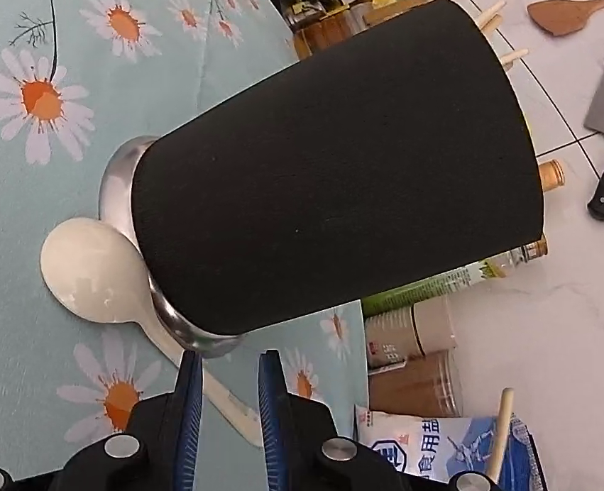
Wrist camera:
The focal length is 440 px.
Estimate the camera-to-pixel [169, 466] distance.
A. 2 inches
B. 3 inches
B.
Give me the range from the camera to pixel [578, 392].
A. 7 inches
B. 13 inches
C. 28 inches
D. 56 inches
B.
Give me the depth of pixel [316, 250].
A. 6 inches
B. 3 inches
A.
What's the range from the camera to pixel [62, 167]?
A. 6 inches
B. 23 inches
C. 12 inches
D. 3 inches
A.
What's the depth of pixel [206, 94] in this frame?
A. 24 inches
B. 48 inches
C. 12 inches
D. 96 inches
C.
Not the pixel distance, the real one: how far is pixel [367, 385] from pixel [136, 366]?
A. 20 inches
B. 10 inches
B.
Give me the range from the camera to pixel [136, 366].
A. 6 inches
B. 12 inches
A.
